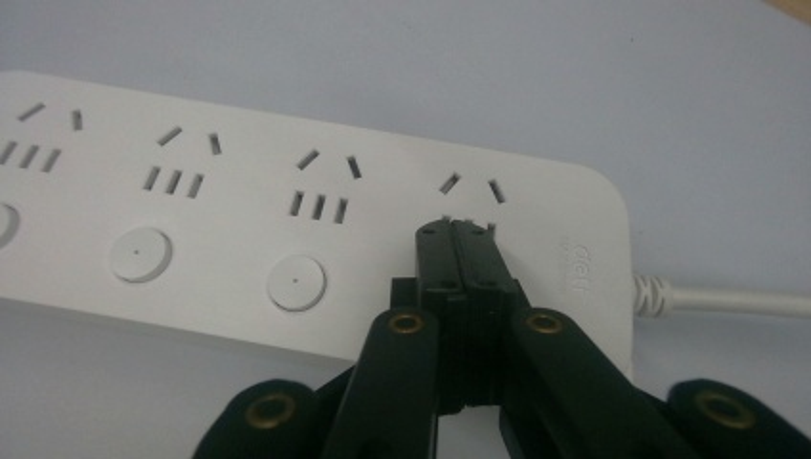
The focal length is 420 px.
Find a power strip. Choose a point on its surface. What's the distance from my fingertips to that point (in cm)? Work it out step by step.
Where the fingertips would meet: pixel (437, 253), depth ≈ 11.2 cm
Power strip: pixel (207, 218), depth ≈ 11.3 cm
Forward = object depth - fingertip depth = 11.3 - 11.2 = 0.1 cm
Right of the fingertips ≈ -6.2 cm
Down from the fingertips ≈ -0.9 cm
Distance = √(forward² + right² + down²) = √(0.1² + (-6.2)² + (-0.9)²) = 6.3 cm
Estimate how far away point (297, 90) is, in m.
0.169
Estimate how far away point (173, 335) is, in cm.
11.0
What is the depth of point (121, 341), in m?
0.130
